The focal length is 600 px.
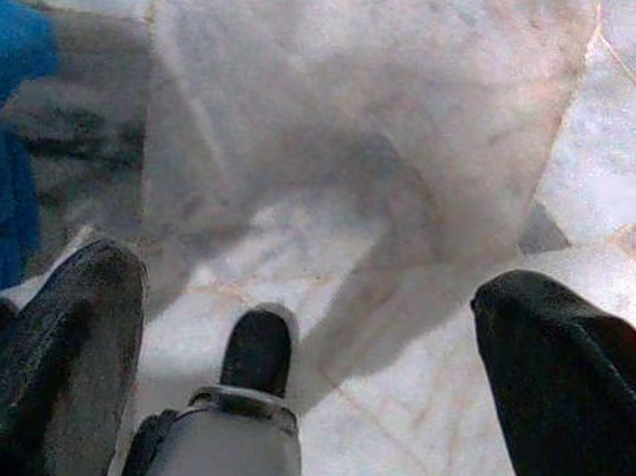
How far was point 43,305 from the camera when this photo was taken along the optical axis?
75mm

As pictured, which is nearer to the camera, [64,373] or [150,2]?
[64,373]

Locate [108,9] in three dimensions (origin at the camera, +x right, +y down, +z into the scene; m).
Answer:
(-0.225, -0.246, 0.636)

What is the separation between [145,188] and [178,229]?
0.057 meters

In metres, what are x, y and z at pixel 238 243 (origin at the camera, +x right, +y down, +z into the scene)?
(-0.087, 0.006, 0.646)

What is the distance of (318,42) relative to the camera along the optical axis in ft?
2.153

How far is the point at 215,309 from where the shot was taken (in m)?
0.635

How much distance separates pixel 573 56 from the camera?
2.243ft

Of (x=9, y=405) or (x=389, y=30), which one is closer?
(x=9, y=405)

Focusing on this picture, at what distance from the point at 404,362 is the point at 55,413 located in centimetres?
62.8

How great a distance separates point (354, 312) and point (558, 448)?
0.585 meters

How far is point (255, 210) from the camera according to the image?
650 mm

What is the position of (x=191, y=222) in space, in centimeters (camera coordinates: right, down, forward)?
(-13.7, -1.6, 63.7)

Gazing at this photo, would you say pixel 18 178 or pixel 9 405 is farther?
pixel 18 178

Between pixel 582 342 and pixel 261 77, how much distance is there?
0.609 m

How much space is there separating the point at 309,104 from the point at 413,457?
402 mm

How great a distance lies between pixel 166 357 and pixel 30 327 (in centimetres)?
58.3

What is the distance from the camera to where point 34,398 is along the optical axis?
0.059 meters

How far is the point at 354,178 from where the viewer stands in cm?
66.4

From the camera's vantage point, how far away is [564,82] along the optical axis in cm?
68.2

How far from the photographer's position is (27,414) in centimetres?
5.7
